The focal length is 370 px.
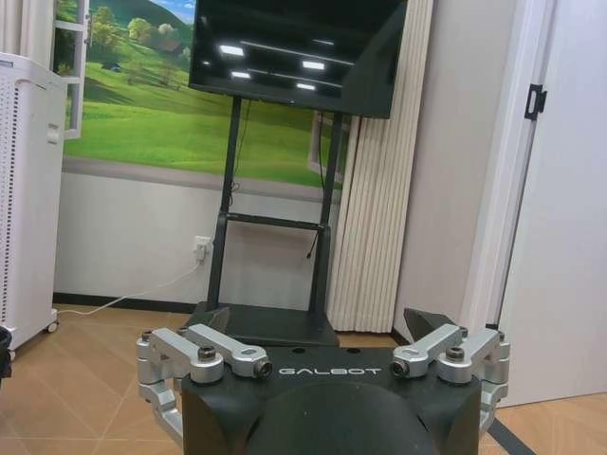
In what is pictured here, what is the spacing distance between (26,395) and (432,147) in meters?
1.92

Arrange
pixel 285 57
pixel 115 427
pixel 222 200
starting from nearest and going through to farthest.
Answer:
pixel 115 427 → pixel 285 57 → pixel 222 200

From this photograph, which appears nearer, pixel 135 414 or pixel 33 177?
pixel 135 414

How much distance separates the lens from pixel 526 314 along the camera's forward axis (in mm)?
1457

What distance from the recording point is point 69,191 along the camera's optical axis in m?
1.86

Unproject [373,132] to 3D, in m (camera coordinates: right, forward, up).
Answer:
(0.383, 1.914, 0.512)

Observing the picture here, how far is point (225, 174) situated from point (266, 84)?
0.47 m

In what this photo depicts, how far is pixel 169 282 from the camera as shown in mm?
2001

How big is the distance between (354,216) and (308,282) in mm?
466

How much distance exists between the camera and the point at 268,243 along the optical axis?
6.745 ft

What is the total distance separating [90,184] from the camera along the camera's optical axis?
1.87m

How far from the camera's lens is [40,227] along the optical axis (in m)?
1.38

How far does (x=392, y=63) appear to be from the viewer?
69.39 inches

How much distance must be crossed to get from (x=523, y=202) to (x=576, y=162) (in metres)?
0.29

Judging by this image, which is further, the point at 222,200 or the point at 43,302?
the point at 222,200

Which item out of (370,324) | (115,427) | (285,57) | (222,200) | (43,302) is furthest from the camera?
(370,324)

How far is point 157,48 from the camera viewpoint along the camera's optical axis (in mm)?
1834

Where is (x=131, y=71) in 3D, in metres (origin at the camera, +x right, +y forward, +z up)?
(-0.836, 1.830, 0.797)

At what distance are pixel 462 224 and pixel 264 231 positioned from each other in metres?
1.00

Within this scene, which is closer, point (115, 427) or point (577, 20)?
point (115, 427)

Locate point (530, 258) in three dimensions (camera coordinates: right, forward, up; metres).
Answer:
(0.898, 1.427, -0.106)

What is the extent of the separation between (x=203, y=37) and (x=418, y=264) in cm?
148.9

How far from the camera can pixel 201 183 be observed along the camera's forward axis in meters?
1.96
